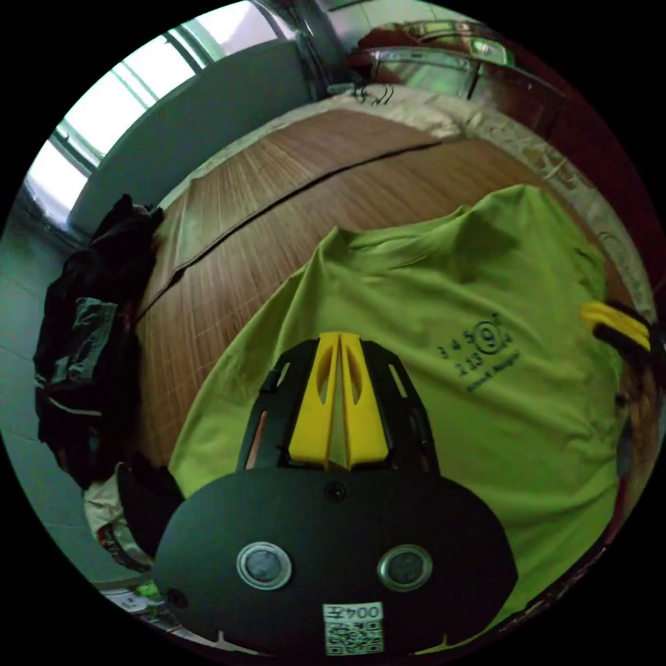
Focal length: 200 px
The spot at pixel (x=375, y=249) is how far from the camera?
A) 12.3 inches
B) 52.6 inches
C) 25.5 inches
A) 12.3 inches
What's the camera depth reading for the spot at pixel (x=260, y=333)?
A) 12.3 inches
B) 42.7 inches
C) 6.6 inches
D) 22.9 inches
A) 12.3 inches
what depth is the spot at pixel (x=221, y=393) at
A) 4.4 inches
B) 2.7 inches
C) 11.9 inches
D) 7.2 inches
C) 11.9 inches
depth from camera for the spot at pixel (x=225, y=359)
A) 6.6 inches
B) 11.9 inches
B) 11.9 inches
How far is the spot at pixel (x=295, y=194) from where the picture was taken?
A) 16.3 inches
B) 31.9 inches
A) 16.3 inches
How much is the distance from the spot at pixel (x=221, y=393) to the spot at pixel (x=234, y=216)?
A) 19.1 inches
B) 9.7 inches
A) 19.1 inches
